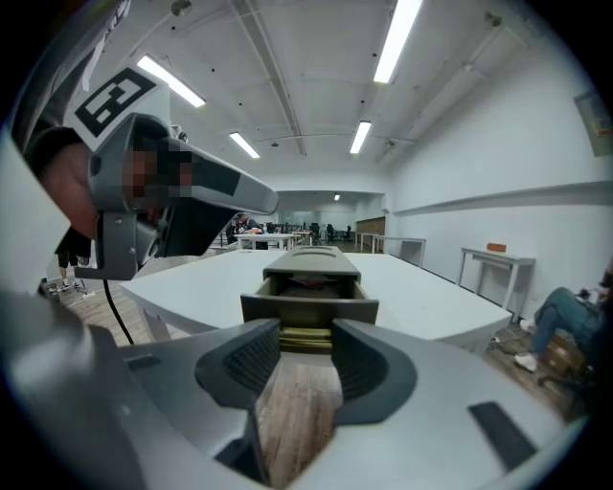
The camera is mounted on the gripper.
distance camera the surface at <290, 183>
Give it in m. Digits only.
4.39
Compute the depth of the surface at <419, 152> in camera coordinates. Give it in m. Digits only.
2.42
What's the distance from my viewpoint to the surface at <332, 213> (m)? Digits only.
5.75
Looking at this photo, what's the depth of the surface at <390, 211> (m)? Digits only.
4.15
Calculate the distance from the surface at <374, 167> to the surface at <290, 183>. Give it in m. Digits only.
2.76
